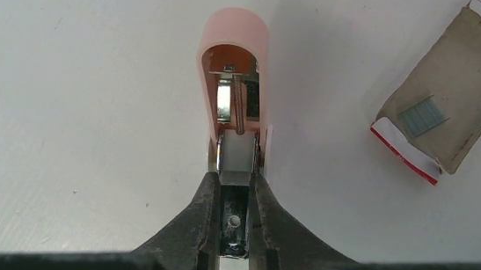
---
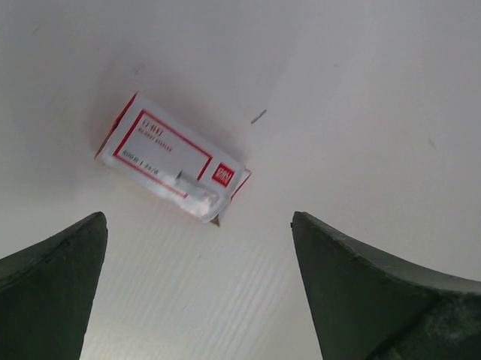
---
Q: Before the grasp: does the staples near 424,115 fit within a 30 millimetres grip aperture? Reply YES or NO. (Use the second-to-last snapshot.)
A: YES.
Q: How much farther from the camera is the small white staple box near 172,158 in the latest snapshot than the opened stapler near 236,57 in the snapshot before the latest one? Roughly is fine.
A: 39 millimetres.
